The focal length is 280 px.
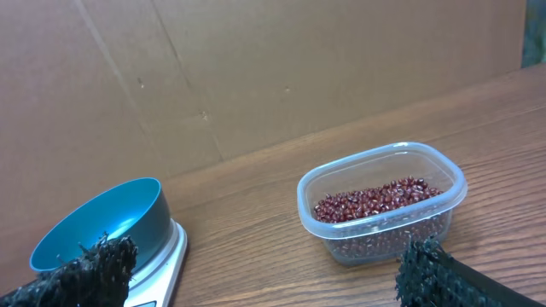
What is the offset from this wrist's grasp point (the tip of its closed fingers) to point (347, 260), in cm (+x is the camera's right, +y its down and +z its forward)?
(8.0, 7.8, 19.2)

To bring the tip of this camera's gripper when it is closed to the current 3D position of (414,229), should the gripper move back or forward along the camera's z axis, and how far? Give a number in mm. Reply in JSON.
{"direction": "forward", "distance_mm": 160}

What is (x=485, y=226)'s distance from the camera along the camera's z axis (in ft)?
0.928

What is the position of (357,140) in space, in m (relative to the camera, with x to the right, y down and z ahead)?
(0.167, -0.023, 0.531)

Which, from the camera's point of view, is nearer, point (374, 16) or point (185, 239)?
point (185, 239)

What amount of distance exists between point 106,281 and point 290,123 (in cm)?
55.5

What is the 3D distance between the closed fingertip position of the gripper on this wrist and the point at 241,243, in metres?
0.306

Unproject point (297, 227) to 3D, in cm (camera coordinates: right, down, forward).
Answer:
(3.6, 10.2, 37.7)

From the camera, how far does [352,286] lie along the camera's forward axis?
10.82 inches

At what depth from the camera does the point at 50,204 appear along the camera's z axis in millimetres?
715

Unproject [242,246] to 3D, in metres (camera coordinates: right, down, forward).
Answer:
(-0.038, 0.130, 0.378)

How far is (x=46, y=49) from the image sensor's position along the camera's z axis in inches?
22.17

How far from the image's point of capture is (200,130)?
0.628 m

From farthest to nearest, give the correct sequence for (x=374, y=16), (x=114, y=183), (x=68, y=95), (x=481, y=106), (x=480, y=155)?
(x=114, y=183) → (x=68, y=95) → (x=374, y=16) → (x=481, y=106) → (x=480, y=155)

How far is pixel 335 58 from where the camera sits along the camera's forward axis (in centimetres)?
56.2

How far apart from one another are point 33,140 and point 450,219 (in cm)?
82.6

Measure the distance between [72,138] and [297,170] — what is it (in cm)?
53.1

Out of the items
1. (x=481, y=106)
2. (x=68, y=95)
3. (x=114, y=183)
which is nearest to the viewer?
(x=481, y=106)

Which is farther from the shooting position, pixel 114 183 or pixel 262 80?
pixel 114 183

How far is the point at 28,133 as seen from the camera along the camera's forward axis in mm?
635

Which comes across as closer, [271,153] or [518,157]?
[518,157]

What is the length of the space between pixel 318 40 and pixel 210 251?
0.435m

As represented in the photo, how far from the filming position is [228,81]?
1.914 feet

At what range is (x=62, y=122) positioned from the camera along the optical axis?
62.5cm

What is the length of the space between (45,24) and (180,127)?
32.4cm

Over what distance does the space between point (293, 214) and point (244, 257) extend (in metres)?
0.092

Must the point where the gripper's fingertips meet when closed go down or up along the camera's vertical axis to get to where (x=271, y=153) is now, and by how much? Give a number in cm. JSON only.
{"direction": "up", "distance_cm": 3.1}
